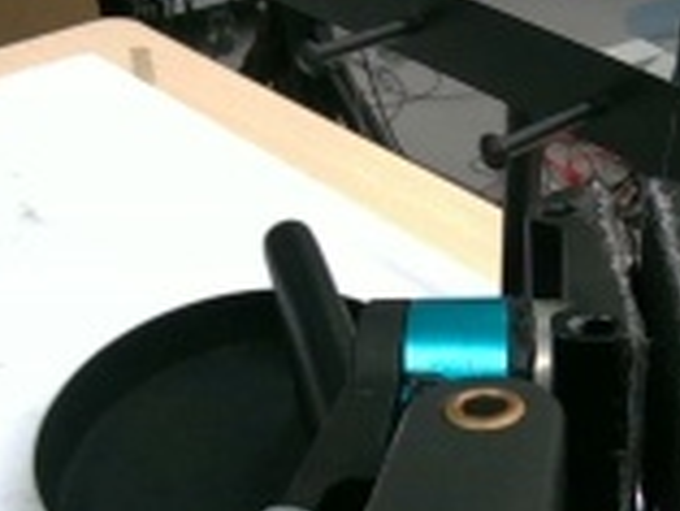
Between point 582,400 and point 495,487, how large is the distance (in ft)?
0.07

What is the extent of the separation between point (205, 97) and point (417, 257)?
25.4 cm

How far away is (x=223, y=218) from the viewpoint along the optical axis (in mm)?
538

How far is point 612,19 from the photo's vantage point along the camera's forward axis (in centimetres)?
237.6

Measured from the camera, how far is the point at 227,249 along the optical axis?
0.52 meters

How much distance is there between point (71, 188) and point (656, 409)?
1.703 ft

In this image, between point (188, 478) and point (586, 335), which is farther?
point (188, 478)

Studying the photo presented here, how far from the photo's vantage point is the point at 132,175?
0.58 meters

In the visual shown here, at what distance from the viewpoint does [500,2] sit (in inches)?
99.26

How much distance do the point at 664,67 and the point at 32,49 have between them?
53.22 inches

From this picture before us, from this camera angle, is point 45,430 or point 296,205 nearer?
point 45,430

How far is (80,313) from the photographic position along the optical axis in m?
0.48

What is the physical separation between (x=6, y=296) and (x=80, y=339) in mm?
54

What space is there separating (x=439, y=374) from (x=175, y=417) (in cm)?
33.7

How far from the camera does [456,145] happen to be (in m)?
1.97

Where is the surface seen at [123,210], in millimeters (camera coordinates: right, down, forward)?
(-113, -24, 551)

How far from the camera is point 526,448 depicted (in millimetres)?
69

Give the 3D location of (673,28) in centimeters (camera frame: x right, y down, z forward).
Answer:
(85.2, -59.0, 233.9)

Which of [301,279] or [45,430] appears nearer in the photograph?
[301,279]

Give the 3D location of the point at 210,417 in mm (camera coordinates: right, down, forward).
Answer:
(-52, 68, 410)

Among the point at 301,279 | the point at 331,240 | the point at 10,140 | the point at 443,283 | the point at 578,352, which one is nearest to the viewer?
the point at 578,352

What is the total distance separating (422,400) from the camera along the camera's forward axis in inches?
3.04

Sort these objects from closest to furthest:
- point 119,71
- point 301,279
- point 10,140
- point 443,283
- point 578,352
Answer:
point 578,352 < point 301,279 < point 443,283 < point 10,140 < point 119,71
